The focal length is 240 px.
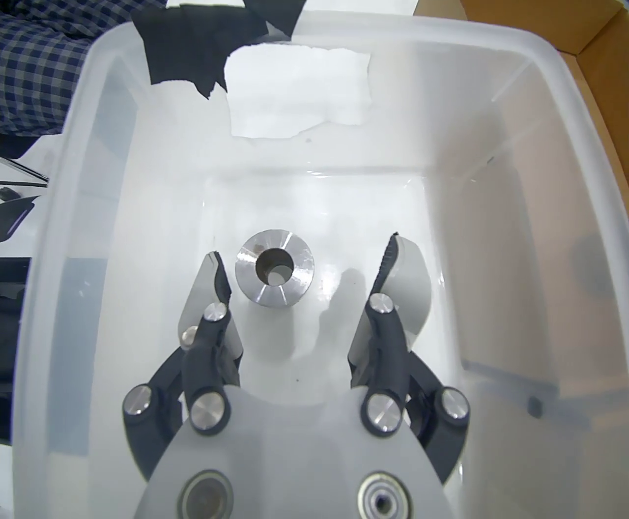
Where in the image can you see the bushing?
[274,274]

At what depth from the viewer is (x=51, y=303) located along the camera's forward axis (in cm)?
6.4

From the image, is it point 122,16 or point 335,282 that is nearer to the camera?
point 335,282

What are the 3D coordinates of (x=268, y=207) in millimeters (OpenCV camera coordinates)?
(-28, -33, 174)

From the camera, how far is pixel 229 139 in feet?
0.48

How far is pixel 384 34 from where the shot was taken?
0.292ft

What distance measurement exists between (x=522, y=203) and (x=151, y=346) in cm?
22.0

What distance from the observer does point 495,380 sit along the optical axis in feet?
0.39

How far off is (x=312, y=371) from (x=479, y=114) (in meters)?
0.18

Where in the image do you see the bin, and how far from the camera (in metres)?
(515, 147), 0.106 metres

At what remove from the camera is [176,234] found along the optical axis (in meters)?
0.16

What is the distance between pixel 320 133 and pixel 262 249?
8.4 cm

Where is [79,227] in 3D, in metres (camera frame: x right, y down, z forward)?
(-0.075, -0.008, 0.075)

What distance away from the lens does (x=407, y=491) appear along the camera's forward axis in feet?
0.14

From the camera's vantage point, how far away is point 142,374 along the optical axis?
140 millimetres

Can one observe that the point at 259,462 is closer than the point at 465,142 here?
Yes

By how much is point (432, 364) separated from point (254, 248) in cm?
13.8

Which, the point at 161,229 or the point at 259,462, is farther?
the point at 161,229

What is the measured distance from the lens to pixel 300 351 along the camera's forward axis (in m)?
0.15
